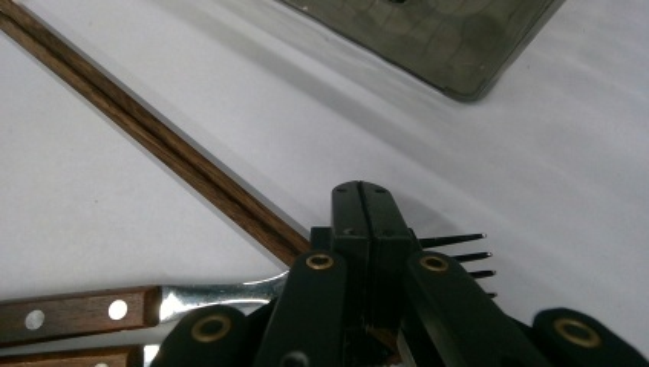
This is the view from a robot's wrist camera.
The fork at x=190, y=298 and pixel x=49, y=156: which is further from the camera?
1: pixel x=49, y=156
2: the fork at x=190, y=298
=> 1: pixel x=49, y=156
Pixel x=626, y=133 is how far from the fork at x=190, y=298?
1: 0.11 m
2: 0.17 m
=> 2: 0.17 m
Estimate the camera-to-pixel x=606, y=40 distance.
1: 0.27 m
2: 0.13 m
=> 2: 0.13 m
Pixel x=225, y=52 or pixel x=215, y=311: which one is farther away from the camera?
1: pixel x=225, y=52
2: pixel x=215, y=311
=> 1: pixel x=225, y=52
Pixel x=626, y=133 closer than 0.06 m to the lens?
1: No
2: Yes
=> 1: No
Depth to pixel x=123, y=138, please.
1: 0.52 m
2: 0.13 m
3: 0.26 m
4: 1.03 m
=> 2: 0.13 m
